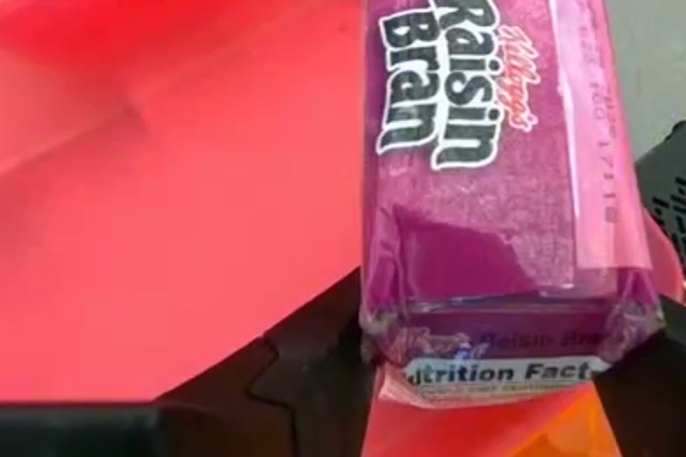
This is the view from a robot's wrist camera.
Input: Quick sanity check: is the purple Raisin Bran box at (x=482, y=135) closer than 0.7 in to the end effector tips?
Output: no
